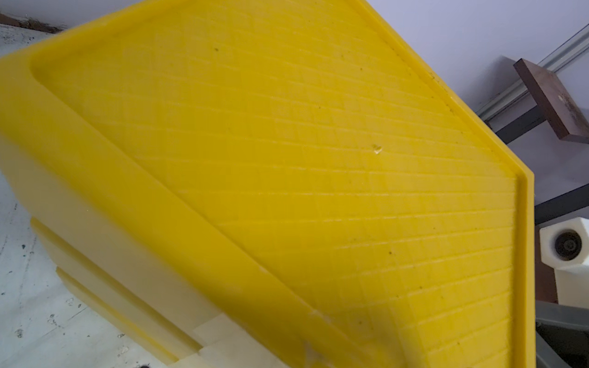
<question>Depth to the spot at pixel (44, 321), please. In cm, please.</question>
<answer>23.6</answer>
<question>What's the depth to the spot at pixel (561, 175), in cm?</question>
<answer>60.2</answer>
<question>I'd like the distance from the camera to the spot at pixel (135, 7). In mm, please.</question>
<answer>115</answer>
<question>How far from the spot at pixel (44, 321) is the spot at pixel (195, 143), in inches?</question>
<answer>9.2</answer>
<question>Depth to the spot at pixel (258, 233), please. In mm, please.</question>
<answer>97</answer>
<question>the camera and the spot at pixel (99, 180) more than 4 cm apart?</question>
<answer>Yes</answer>
